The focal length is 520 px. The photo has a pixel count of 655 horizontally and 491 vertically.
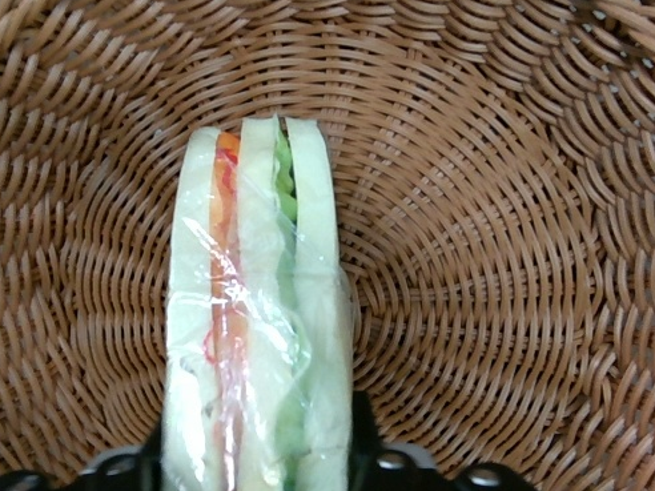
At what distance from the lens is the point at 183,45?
0.624ft

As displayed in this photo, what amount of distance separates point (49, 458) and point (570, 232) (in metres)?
0.230

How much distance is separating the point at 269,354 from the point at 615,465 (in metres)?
0.142

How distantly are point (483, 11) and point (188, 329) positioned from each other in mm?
135

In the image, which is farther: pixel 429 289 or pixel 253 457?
pixel 429 289

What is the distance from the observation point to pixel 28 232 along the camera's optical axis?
0.205 meters

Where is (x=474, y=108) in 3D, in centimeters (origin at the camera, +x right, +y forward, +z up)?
(5.5, 19.3, 5.1)

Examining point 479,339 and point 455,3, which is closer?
point 455,3

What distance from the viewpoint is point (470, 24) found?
0.173 metres

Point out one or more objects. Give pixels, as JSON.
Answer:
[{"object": "clear-wrapped triangular wedge sandwich", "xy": [257, 351]}]

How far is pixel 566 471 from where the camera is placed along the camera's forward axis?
0.681 feet

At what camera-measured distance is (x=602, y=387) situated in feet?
0.659

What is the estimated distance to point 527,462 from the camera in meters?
0.216

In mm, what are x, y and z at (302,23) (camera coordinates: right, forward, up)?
(-9, 192, 84)

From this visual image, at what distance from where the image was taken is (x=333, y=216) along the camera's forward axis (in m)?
0.161

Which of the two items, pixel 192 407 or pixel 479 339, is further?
pixel 479 339

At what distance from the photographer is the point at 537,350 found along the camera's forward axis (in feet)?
0.684

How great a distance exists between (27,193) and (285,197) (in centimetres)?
11.2
